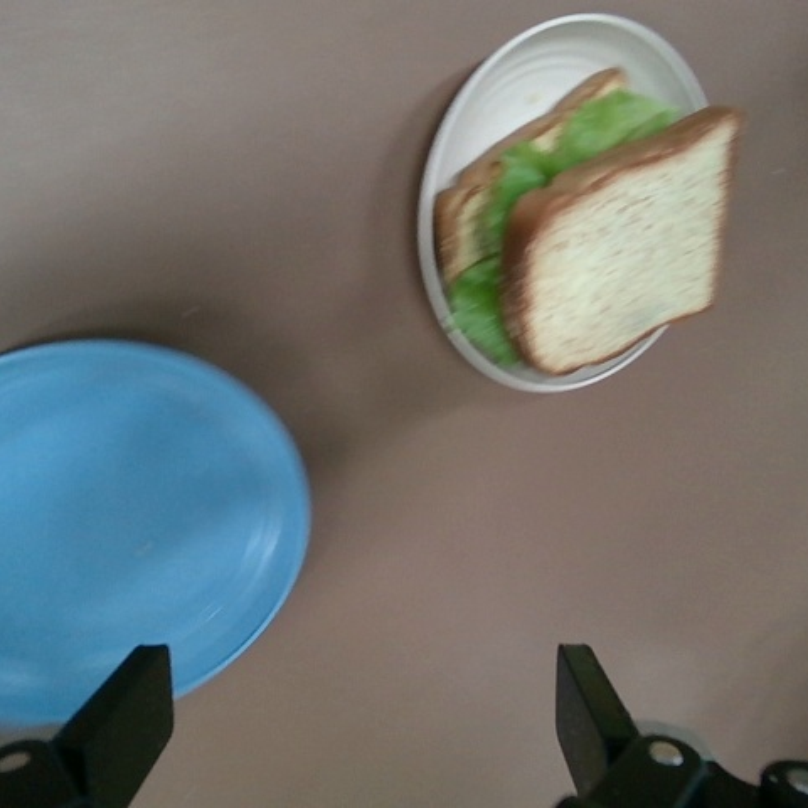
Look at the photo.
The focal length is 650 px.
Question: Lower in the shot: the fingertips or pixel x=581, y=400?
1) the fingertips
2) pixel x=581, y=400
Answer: 1

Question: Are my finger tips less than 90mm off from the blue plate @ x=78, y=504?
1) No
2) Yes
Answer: 1

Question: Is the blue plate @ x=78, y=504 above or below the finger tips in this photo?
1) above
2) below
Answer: 1

